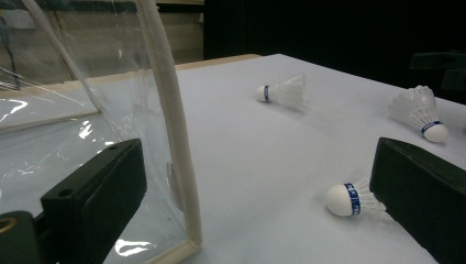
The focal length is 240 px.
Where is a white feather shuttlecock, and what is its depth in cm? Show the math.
Position in the image: (350, 198)
Endpoints: (358, 213), (359, 179)
Apparent span = sqrt((359 - 358)**2 + (213 - 179)**2) = 34 px
Actual span ~ 2.8 cm
Depth = focal length * actual span / apparent span = 240 * 2.8 / 34 = 19.8 cm
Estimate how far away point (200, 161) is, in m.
0.25
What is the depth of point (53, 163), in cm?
22.6
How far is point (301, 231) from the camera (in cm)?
18.4
